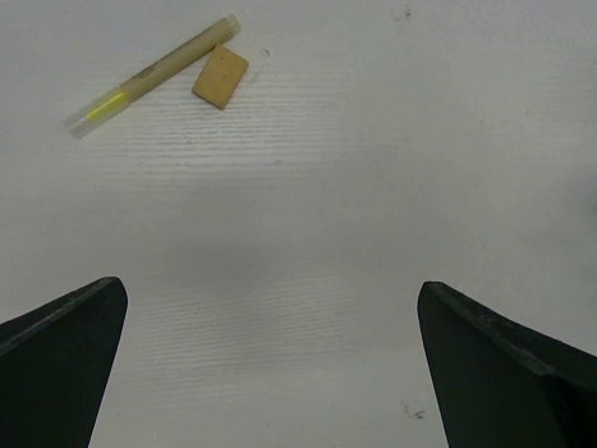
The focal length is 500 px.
Based on this photo, what's the distance between the yellow bar at (152, 77) and the small tan block at (220, 78)?
1) 7.7 centimeters
2) 4.0 centimeters
3) 27.9 centimeters
4) 14.6 centimeters
2
Of pixel (572, 210) and the small tan block at (220, 78), which one is farther from the camera?
1) the small tan block at (220, 78)
2) pixel (572, 210)
2
Need the closer of pixel (445, 90) and pixel (102, 376) to the camera.
1) pixel (102, 376)
2) pixel (445, 90)
1
Can you tell how far the yellow bar at (152, 77) is from the camera?
1) 9.7 centimeters
2) 17.0 centimeters
3) 29.7 centimeters
3
What depth would a depth sensor at the camera report for pixel (303, 150)?
1) 50.6 centimeters
2) 32.4 centimeters
2
From where this photo was taken, how far away is pixel (348, 155)?
1) 32.9 centimeters
2) 22.1 centimeters
1
